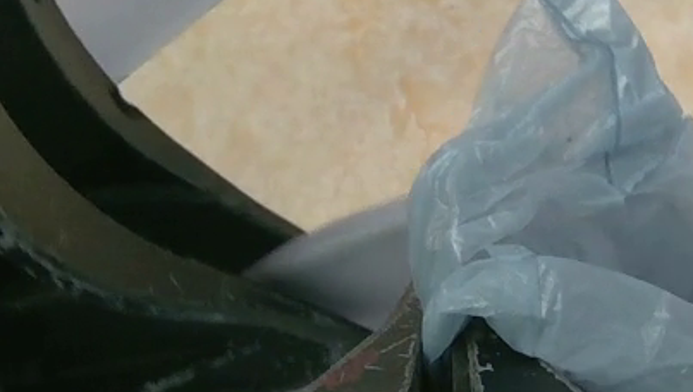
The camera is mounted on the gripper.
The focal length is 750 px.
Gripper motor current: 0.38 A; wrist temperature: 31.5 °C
<question>does the bag near <582, 188> exceed 20 cm in distance from the camera
Answer yes or no.</question>
<answer>no</answer>
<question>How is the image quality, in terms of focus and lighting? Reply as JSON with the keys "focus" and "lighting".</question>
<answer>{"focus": "somewhat soft and blurry", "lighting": "bright enough on the surface and bag, with the gripper parts dark"}</answer>
<question>Give me the depth of the point at <306, 291>. Use cm. A rough figure will do. Leave out the unit.</question>
<answer>19</answer>
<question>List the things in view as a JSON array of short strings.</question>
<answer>["crumpled pale blue plastic bag", "dark scuffed gripper parts", "mottled beige surface", "smooth pale grey object"]</answer>
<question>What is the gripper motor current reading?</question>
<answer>It reads 0.38 A.</answer>
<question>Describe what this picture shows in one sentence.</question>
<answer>A crumpled, see-through pale blue plastic bag sits by the tips of worn dark gripper jaws, above a mottled beige surface.</answer>
<question>Tell me the distance from the viewpoint to the point at <403, 172>. Use cm. A rough figure will do. Leave out the unit.</question>
<answer>50</answer>
